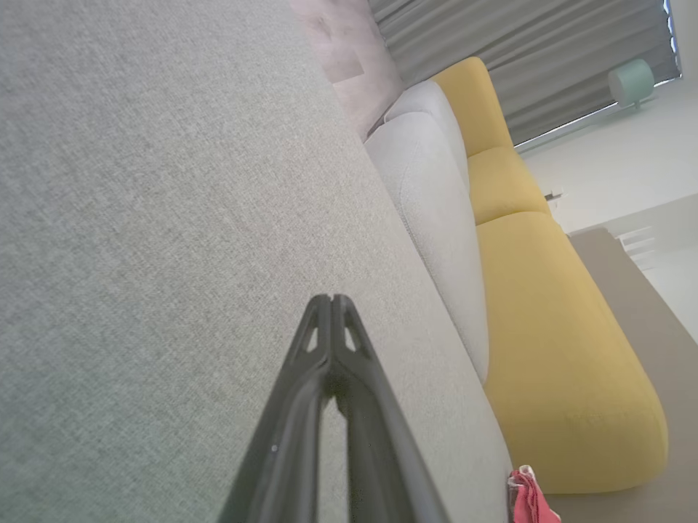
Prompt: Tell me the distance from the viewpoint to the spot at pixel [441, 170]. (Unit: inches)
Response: Roughly 42.1 in

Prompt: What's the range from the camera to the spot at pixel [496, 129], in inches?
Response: Roughly 104.9 in

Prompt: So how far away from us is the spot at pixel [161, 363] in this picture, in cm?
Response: Roughly 13.9 cm

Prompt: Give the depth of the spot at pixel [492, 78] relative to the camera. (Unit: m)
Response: Roughly 3.293 m

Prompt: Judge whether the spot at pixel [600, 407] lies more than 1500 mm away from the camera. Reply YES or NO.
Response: NO

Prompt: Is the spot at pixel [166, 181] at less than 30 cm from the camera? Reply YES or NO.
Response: YES

